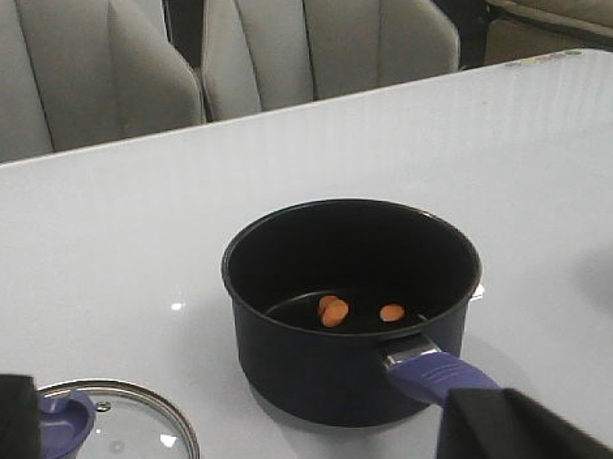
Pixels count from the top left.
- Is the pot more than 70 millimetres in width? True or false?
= true
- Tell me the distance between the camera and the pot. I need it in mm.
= 376
